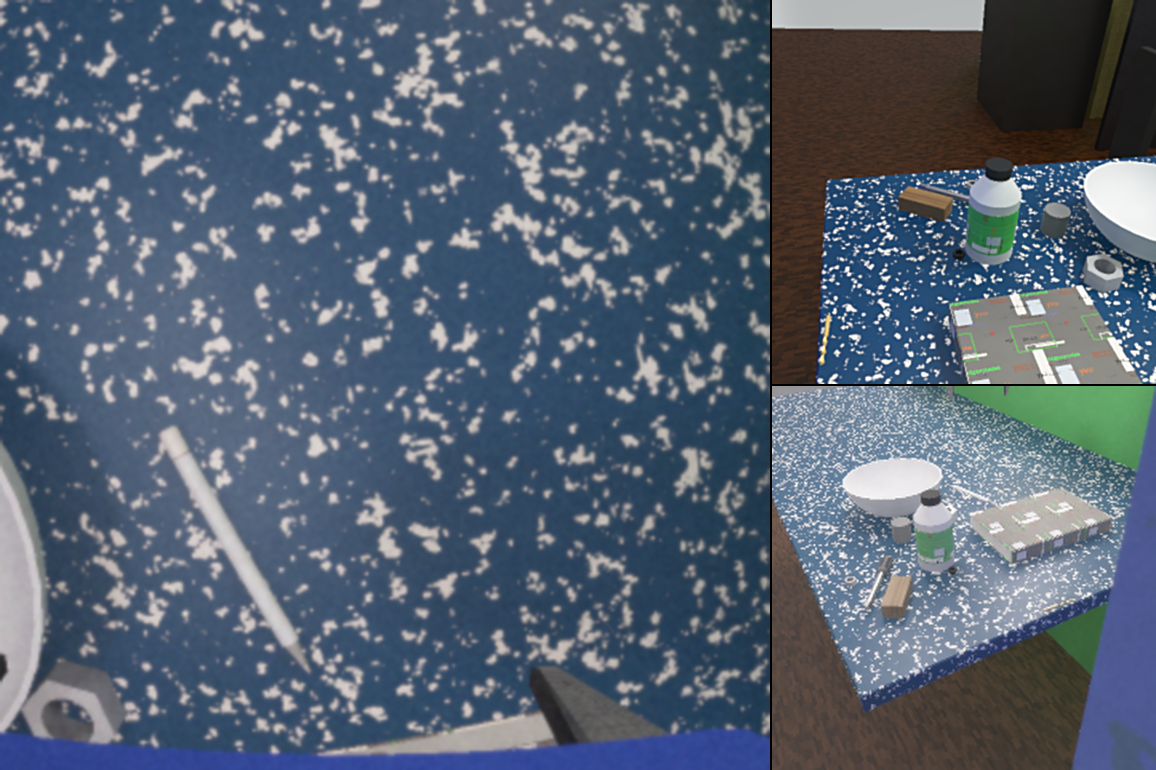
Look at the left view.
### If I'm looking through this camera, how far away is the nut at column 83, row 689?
30.9 cm

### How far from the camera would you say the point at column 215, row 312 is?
30.9 cm

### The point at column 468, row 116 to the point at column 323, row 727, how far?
26.9 cm

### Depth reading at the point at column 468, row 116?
30.3 cm

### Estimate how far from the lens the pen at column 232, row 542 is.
31.4 cm

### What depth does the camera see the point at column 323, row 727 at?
33.7 cm

